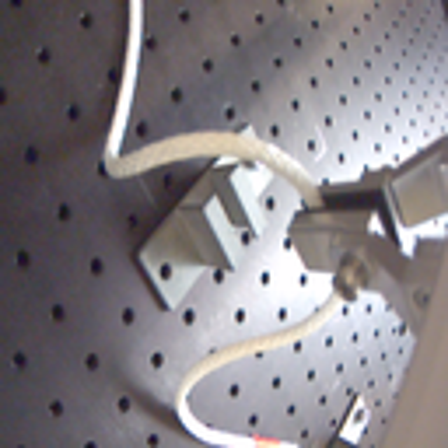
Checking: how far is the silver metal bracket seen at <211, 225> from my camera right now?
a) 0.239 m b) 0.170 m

b

